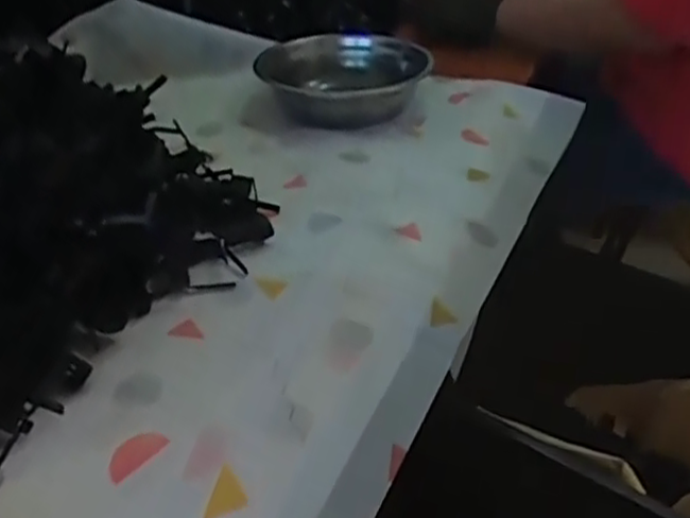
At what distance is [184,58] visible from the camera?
35.95 inches

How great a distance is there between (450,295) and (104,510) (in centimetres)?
28.7

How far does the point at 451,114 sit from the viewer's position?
0.822 meters

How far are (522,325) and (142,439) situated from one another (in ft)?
2.224

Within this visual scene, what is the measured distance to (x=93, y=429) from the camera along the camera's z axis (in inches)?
17.70

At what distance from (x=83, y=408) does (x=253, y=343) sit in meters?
0.123

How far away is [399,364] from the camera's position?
0.505 meters

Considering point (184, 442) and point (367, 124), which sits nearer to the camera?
point (184, 442)

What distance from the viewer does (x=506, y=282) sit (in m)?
0.949

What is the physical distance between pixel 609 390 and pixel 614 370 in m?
0.041

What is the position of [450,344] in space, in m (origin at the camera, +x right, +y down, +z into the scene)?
(0.075, 0.061, 0.518)

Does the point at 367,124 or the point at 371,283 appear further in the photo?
the point at 367,124

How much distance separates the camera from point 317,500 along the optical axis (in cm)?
41.1

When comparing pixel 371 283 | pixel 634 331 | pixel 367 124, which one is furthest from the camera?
pixel 634 331

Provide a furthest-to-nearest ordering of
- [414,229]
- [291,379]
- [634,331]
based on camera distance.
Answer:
[634,331] > [414,229] > [291,379]

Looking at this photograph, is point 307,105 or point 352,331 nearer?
point 352,331

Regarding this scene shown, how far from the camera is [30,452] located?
435 mm

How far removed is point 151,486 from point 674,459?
33.68 inches

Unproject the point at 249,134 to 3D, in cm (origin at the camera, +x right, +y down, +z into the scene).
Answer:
(-10.2, -13.4, 78.5)

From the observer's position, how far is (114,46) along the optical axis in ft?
3.002

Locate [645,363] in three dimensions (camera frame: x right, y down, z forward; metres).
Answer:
(0.441, 0.153, 1.068)

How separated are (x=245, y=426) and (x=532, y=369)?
701mm

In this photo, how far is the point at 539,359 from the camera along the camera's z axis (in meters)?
1.052
